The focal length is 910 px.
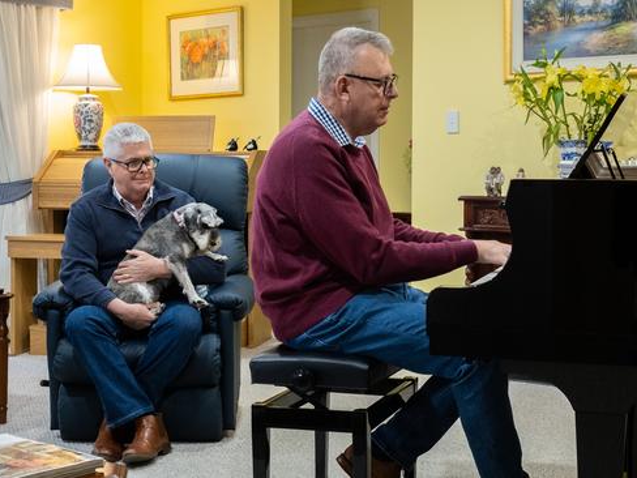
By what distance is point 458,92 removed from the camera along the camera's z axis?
4.47 metres

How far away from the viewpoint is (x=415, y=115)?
460 cm

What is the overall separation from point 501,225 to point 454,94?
2.63ft

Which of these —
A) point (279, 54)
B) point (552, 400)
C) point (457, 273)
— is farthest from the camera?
point (279, 54)

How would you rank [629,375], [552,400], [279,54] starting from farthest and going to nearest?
[279,54] → [552,400] → [629,375]

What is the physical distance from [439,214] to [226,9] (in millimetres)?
2096

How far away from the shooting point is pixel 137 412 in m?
2.98

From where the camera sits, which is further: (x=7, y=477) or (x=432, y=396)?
(x=432, y=396)

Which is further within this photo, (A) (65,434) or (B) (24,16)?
(B) (24,16)

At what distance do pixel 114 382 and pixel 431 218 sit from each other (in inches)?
82.7

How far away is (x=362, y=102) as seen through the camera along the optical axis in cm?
227

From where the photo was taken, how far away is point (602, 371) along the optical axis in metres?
1.71

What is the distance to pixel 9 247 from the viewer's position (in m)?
4.76

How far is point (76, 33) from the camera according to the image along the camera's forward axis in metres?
5.62

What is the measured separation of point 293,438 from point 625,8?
241cm

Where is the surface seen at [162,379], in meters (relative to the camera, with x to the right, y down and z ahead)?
(-0.52, 0.47, 3.06)

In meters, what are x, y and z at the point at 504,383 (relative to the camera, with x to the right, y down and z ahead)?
(0.43, 0.34, 2.10)

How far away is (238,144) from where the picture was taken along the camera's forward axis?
5.75m

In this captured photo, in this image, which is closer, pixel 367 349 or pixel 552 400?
pixel 367 349

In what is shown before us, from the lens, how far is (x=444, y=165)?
4523 millimetres

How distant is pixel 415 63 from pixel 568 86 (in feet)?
2.56

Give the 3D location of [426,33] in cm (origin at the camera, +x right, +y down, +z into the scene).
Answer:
(54, -103, 454)

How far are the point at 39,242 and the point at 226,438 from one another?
1951mm
